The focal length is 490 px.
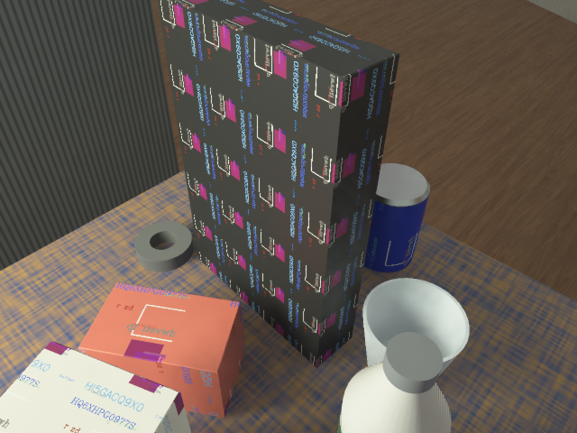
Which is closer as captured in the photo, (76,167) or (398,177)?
(398,177)

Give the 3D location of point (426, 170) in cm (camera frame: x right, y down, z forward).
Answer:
(66.0, -21.7, 231.6)

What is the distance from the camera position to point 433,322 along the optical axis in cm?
46.7

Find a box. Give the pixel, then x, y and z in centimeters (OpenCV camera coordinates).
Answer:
(280,157), at (-0.6, -4.3, 35.6)

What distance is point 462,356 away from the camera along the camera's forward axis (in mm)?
487

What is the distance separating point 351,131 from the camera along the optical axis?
1.005 feet

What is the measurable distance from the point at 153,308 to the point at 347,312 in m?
0.178

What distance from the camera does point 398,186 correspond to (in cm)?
51.5

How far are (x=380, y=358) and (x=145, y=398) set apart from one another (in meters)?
0.215

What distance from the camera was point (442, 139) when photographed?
8.286ft

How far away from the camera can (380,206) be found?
1.655ft

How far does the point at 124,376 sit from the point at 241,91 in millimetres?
208

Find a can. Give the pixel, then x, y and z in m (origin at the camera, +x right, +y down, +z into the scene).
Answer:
(396,217), at (0.113, 0.001, 0.507)

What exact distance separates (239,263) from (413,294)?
0.576ft

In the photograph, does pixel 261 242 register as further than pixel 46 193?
No

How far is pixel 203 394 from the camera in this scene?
41.4cm

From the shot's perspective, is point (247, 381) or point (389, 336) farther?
point (389, 336)

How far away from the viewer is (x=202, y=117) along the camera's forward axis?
417 millimetres

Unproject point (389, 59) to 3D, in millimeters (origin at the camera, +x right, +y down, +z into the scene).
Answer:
(62, -96, 297)
